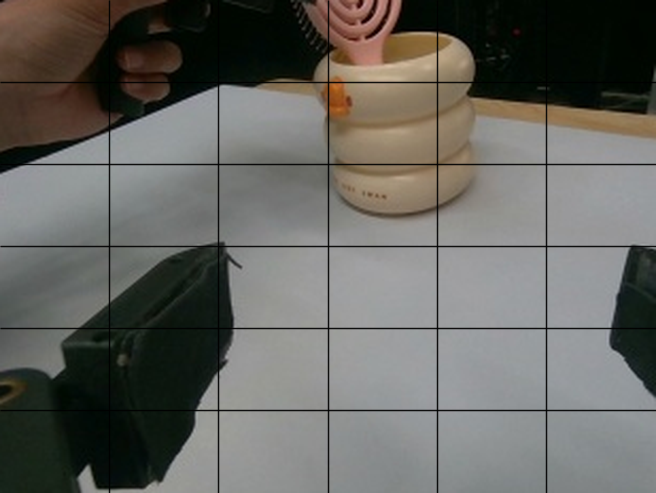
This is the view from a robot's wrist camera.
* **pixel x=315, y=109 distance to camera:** 20.7 inches
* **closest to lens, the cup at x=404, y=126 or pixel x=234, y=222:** The cup at x=404, y=126
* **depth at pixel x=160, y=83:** 11.6 inches
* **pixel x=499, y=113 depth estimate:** 18.4 inches
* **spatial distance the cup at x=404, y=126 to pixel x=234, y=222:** 5.7 inches
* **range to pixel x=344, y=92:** 10.4 inches
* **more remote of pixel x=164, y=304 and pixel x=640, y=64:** Pixel x=640, y=64
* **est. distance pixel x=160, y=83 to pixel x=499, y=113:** 13.1 inches
